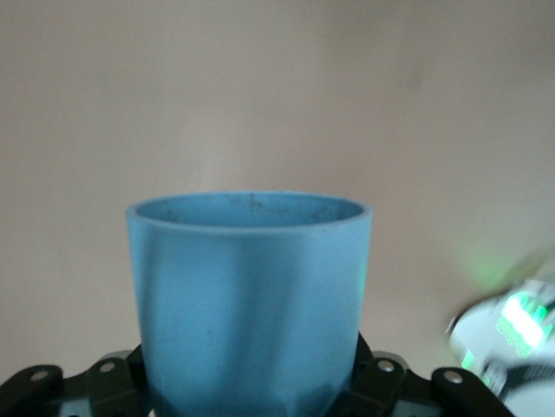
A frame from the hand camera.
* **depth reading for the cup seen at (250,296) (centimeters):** 7.5
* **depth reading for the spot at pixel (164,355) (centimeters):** 8.7
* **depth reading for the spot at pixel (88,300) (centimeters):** 59.1
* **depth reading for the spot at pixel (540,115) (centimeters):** 42.3
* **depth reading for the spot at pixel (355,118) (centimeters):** 42.3
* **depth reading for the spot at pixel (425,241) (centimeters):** 52.9
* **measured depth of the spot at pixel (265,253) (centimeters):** 7.2
